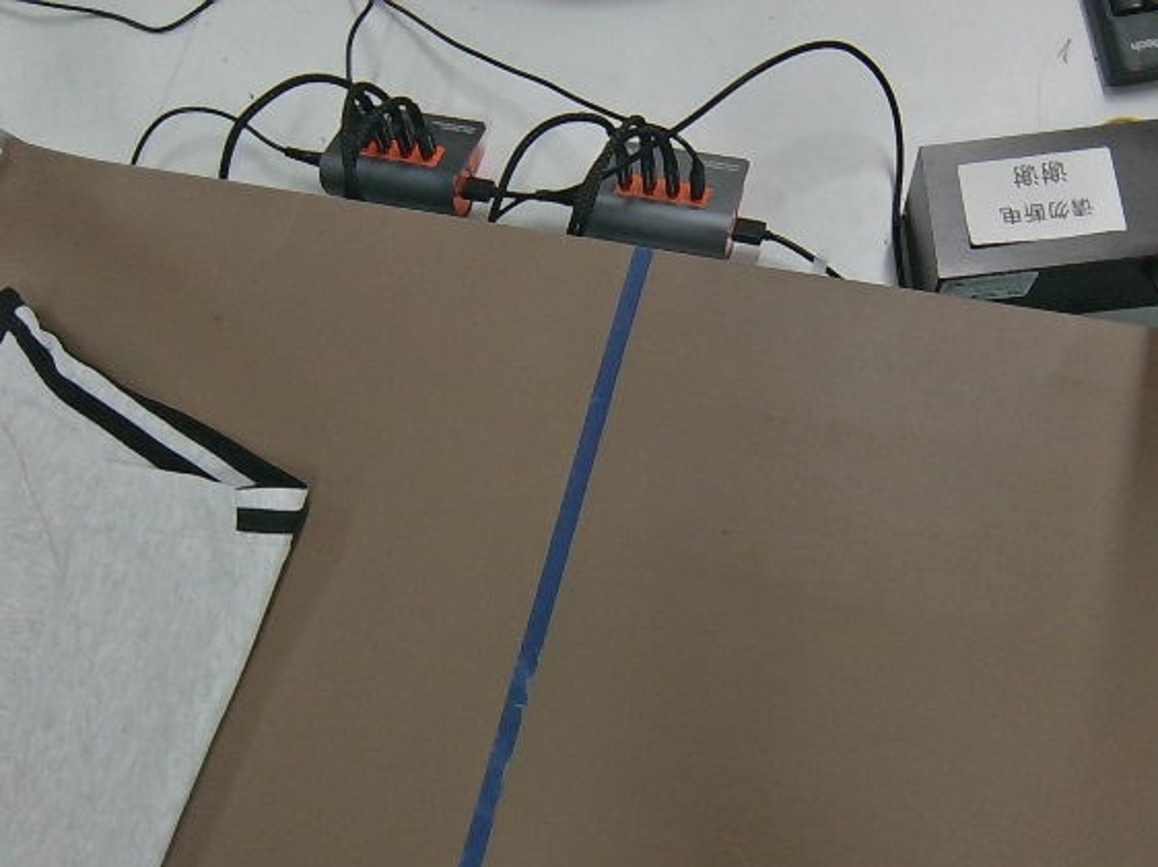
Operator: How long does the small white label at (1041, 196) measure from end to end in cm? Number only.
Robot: 8.0
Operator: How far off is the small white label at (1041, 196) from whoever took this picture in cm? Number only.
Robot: 50.5
